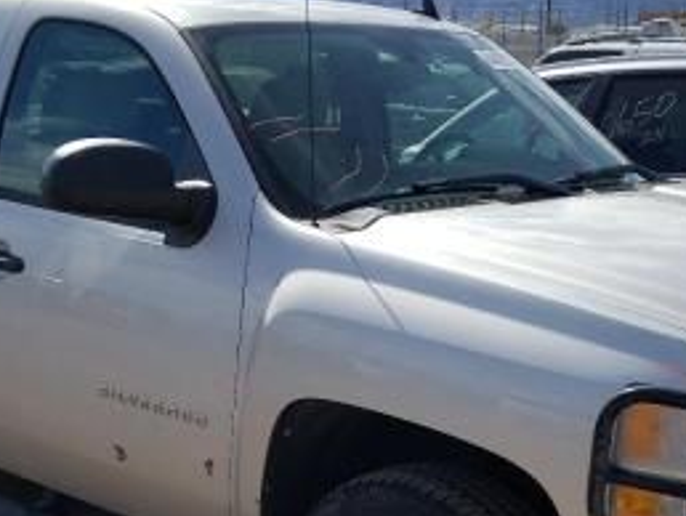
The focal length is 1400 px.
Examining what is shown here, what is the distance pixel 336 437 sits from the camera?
3.41 metres

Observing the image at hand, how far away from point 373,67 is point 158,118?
2.22 ft

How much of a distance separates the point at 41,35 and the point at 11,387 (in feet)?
3.51

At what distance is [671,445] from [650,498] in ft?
0.37

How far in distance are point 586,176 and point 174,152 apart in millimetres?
1227

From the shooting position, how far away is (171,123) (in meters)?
3.85

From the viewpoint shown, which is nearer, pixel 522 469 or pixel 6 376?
pixel 522 469

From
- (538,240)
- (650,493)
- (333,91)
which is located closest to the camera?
(650,493)

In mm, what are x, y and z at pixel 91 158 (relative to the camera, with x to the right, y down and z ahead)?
(-597, -234, 3383)

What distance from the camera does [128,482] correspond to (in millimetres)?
3840

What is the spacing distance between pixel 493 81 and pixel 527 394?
1.85 meters

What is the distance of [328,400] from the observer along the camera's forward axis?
3218 millimetres

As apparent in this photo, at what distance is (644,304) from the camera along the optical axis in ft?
9.52

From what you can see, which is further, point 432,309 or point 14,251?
point 14,251

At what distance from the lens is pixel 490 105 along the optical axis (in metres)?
4.33

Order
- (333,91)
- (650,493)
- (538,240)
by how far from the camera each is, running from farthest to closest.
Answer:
(333,91) → (538,240) → (650,493)

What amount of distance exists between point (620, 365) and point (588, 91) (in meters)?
4.55

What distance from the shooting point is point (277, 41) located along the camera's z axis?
13.4 feet

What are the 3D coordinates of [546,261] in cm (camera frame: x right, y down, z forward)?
(46, 1, 315)

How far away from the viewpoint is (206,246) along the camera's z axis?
11.7ft

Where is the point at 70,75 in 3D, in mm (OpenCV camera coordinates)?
(-800, -530, 4209)

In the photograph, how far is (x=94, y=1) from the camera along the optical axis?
4192mm

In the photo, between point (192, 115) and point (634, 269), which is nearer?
point (634, 269)
